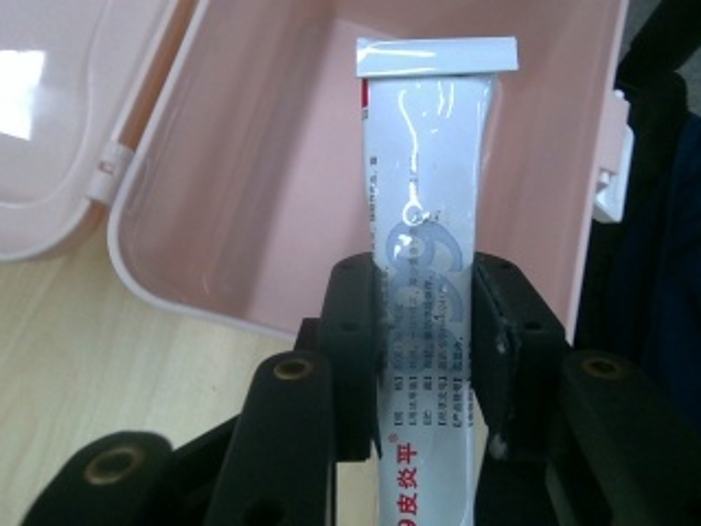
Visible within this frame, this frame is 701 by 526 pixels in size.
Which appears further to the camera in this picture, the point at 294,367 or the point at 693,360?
the point at 693,360

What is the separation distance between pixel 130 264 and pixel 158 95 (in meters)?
0.060

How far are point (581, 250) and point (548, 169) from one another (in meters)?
0.063

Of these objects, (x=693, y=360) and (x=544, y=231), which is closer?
(x=544, y=231)

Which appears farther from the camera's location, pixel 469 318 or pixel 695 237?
pixel 695 237

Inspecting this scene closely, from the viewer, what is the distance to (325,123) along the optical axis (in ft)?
0.979

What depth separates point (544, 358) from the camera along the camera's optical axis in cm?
7.4

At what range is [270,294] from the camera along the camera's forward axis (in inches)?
10.93

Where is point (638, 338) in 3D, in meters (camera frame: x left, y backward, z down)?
(-0.218, -0.346, 0.057)

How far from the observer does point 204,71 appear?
0.627 feet

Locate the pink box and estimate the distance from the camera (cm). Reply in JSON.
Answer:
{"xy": [274, 165], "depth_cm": 28.9}

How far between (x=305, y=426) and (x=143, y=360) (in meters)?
0.232

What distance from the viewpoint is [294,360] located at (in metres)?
0.073

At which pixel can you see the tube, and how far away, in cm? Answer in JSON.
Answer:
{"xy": [423, 231], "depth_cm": 9.6}

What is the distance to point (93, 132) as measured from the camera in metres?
0.176

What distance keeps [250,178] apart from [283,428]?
24.2cm

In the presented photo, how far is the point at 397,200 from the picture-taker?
96 mm

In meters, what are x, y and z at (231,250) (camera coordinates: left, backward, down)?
(0.068, -0.278, -0.007)

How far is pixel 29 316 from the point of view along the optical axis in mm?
260
